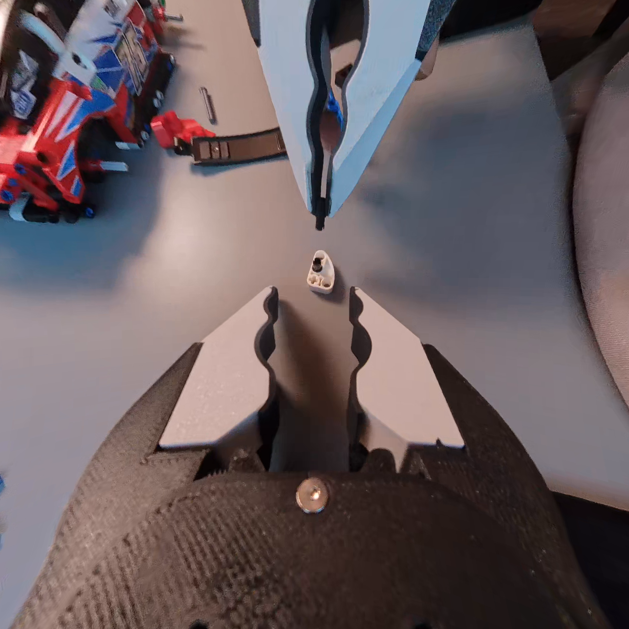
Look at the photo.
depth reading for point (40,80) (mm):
141
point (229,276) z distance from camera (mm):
163
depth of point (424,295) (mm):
158
